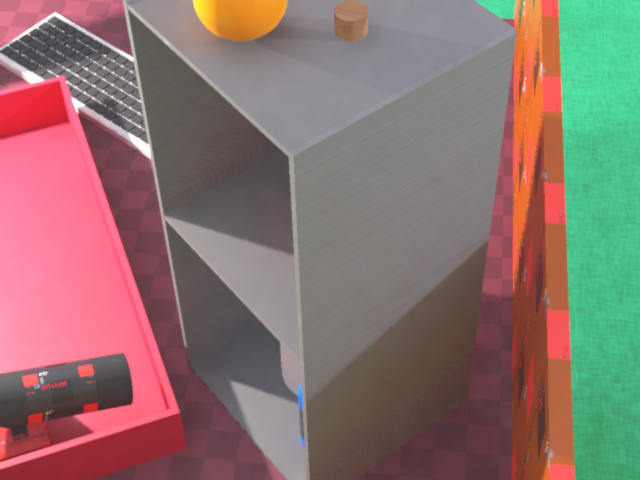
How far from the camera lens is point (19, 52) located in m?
1.787

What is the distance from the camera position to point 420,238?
1074 mm

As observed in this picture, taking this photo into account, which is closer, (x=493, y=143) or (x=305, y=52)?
(x=305, y=52)

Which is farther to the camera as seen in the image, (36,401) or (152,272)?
(152,272)

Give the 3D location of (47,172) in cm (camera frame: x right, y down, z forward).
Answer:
(-37.9, -9.4, 163.2)

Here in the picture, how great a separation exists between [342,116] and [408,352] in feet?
1.213

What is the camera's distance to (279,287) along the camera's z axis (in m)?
1.140

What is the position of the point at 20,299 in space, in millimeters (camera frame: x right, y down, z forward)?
(-378, 75, 1483)

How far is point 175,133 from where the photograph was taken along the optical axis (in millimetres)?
1142

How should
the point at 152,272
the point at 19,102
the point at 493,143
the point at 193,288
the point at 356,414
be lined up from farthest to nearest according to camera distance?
the point at 19,102 → the point at 152,272 → the point at 193,288 → the point at 356,414 → the point at 493,143

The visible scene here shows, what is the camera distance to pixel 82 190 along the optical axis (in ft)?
5.274

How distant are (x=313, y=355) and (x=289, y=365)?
0.877ft

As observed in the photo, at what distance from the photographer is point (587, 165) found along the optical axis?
9.056ft

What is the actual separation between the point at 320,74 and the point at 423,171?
0.134 metres

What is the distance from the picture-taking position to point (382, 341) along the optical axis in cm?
115.0

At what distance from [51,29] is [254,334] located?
67.3 cm

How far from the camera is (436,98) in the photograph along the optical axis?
3.121 feet
